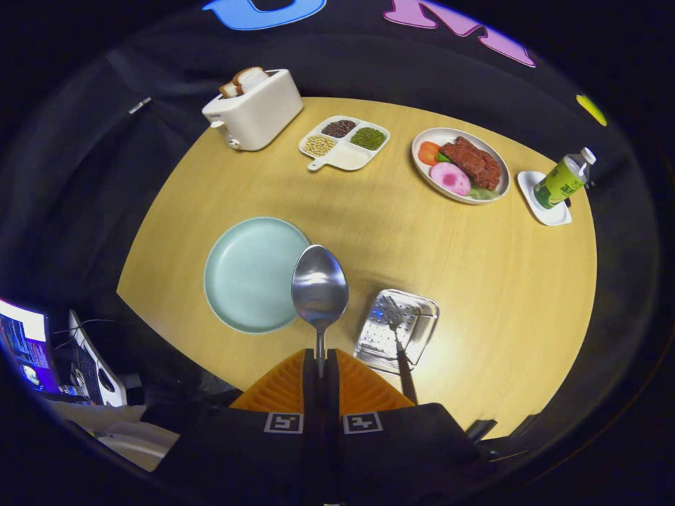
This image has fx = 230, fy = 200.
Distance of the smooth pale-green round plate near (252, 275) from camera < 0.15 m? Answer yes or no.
No.
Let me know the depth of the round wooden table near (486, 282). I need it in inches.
Roughly 12.0 in.
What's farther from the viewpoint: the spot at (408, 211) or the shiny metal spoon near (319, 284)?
The spot at (408, 211).
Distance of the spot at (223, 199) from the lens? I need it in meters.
Roughly 0.438 m.
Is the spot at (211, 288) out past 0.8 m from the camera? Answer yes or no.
No.
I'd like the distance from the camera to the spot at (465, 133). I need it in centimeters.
Roughly 37.8 cm.
